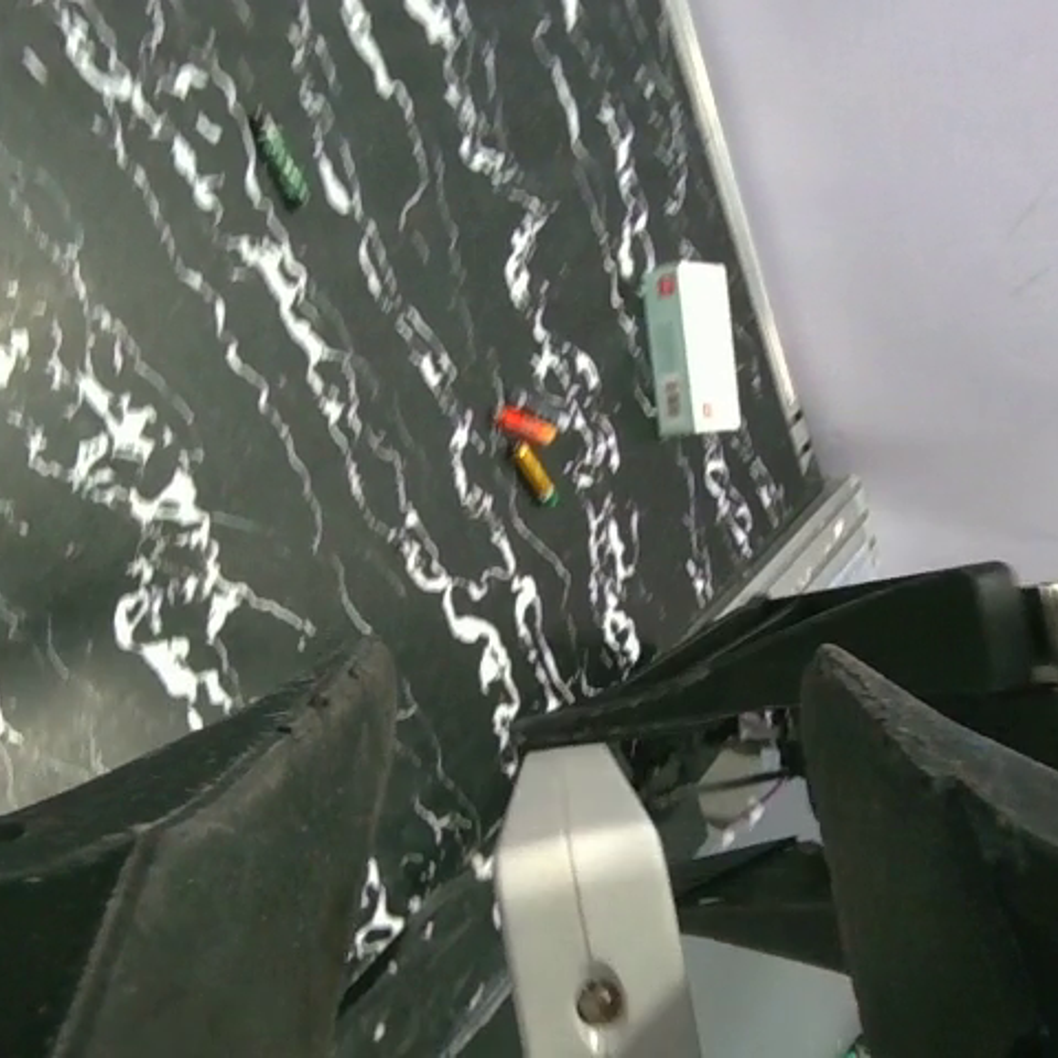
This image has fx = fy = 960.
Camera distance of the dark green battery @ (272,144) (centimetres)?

43.3 cm

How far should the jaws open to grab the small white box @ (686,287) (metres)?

0.058 m

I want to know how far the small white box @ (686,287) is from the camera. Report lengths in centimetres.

63.4 cm

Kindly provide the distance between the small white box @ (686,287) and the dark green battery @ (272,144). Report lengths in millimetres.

287 mm

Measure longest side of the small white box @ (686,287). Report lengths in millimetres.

114 mm

